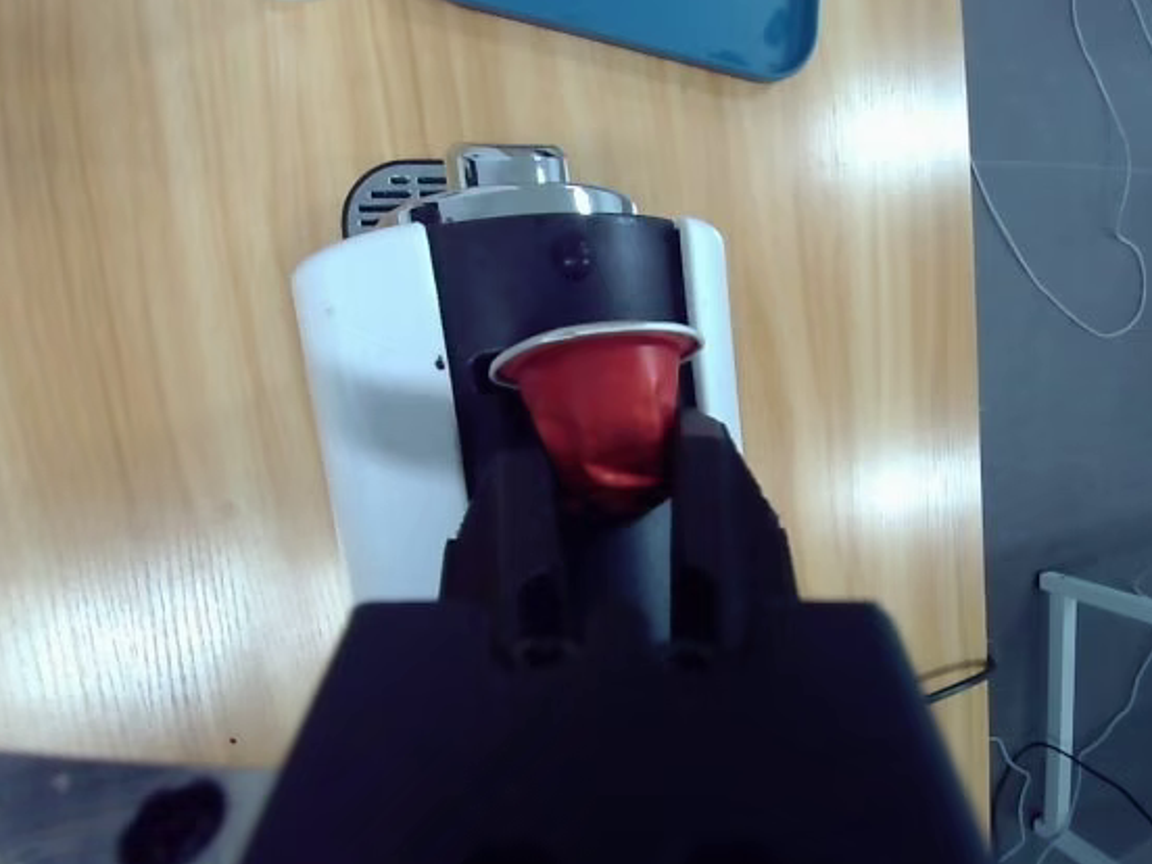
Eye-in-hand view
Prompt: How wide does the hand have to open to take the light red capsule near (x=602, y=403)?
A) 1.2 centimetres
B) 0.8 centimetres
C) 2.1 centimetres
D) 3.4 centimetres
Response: D

